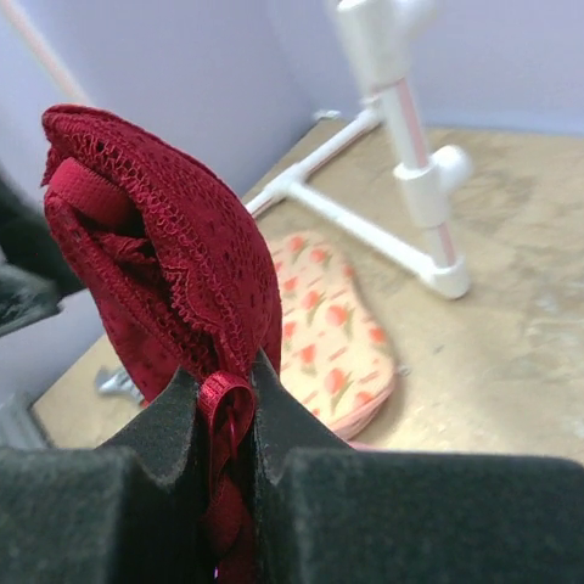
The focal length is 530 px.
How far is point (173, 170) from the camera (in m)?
0.115
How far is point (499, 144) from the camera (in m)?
0.682
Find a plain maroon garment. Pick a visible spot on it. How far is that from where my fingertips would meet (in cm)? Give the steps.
Where the fingertips would meet: at (226, 354), depth: about 15.0 cm
Plain maroon garment: at (152, 225), depth: about 10.8 cm
Ahead = object depth - fingertip depth = 10.8 - 15.0 = -4.2 cm
Right of the fingertips: about -1.5 cm
Down from the fingertips: about -3.1 cm
Straight-line distance = sqrt(ahead^2 + right^2 + down^2) = sqrt((-4.2)^2 + (-1.5)^2 + (-3.1)^2) = 5.4 cm
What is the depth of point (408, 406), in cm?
50.3
